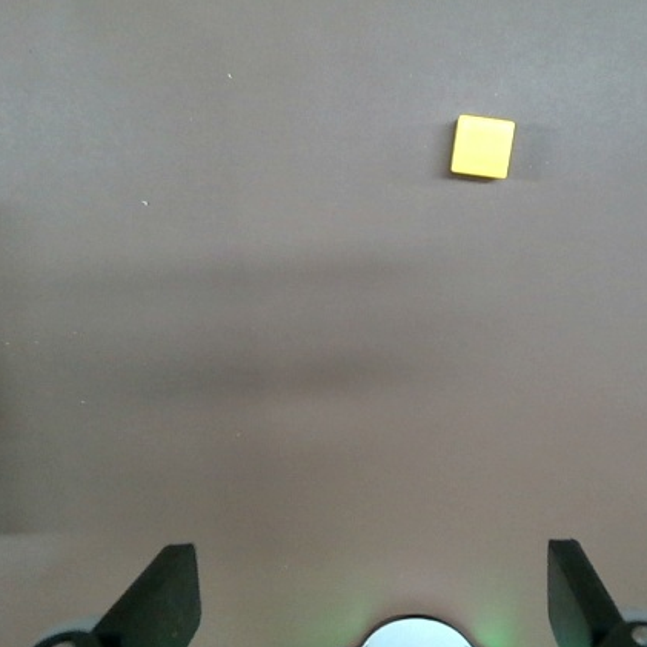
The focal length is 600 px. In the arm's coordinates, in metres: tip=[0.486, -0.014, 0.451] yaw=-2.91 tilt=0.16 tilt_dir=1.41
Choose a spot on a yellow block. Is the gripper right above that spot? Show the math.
Yellow block: pixel (481, 143)
Spot straight below the gripper: (425, 272)
Offset right in the picture ≈ 0.053 m
Offset up in the picture ≈ 0.123 m
Picture right, in the arm's axes = (cos(yaw), sin(yaw)) = (cos(-2.91), sin(-2.91)) = (-0.973, -0.230)
Picture up, in the arm's axes = (-sin(yaw), cos(yaw)) = (0.230, -0.973)
Move = offset right × picture right + offset up × picture up = 0.053 × (-0.973, -0.230) + 0.123 × (0.230, -0.973) = (-0.023, -0.132) m
New position = tip + move = (0.486, -0.014) + (-0.023, -0.132) = (0.463, -0.146) m
Distance to move = √((-0.023)² + (-0.132)²) = 0.134 m
Lined up (within 0.02 m)? 0.134 ≥ 0.02, so no
